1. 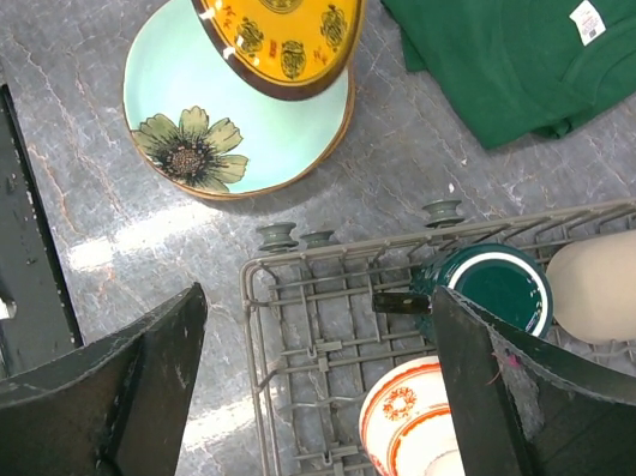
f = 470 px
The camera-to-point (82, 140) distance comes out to 434 mm.
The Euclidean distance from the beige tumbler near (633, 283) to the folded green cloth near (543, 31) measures 244 mm.
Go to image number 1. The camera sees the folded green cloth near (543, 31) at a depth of 413 mm.
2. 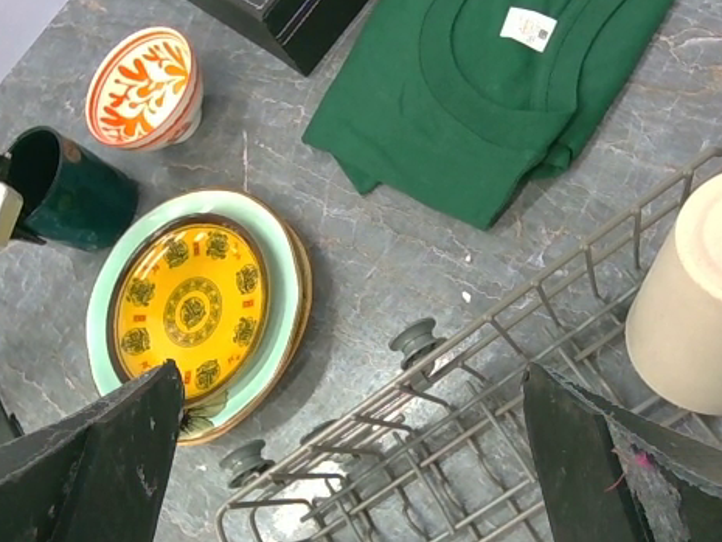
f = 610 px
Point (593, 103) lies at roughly 403 mm from the camera.
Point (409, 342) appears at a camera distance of 328 mm.
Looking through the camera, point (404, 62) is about 458 mm away.
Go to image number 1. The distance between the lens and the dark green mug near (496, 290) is 313 mm.
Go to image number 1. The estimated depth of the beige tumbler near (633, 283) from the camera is 298 mm.
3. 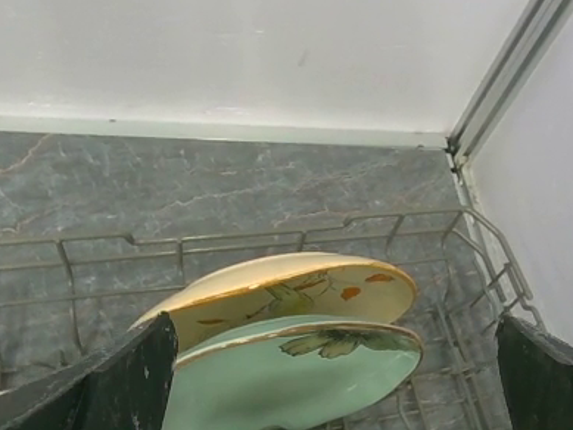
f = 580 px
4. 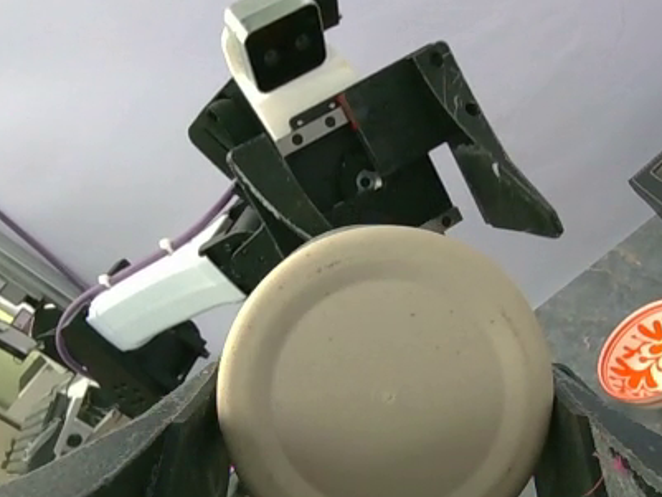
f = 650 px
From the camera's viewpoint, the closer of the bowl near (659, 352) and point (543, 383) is point (543, 383).
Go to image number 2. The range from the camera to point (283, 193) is 500 mm.
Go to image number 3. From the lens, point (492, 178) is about 646 mm away.
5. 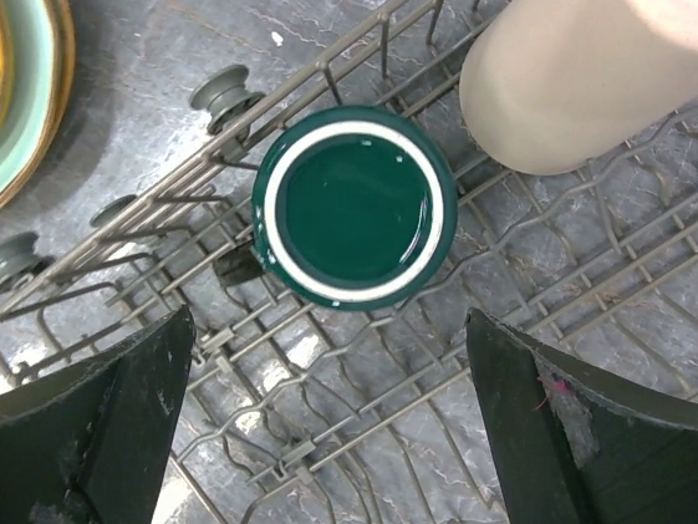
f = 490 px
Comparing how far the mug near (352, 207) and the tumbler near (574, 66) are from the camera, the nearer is the tumbler.
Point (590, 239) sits 277 mm from the camera.
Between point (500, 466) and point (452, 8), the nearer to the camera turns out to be point (500, 466).
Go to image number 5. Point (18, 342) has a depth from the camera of 308 mm.
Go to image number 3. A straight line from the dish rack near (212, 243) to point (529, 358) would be 441 mm long.
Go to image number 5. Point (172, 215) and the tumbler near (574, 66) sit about 222 mm from each other.
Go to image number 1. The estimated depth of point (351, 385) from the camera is 397 mm.
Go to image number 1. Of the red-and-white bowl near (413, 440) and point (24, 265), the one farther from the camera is point (24, 265).
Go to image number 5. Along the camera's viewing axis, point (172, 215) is 285 mm out.
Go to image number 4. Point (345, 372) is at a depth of 115 mm.
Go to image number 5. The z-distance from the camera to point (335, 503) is 313 mm.
